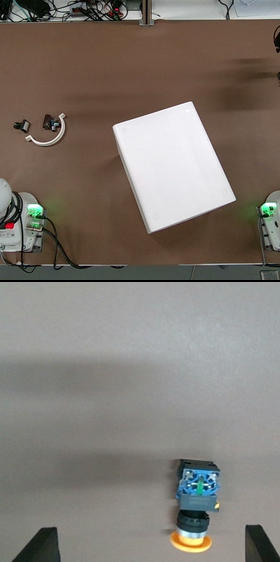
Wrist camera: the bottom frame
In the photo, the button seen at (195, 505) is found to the right of the gripper.
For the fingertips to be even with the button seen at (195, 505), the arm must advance 4.1 in.
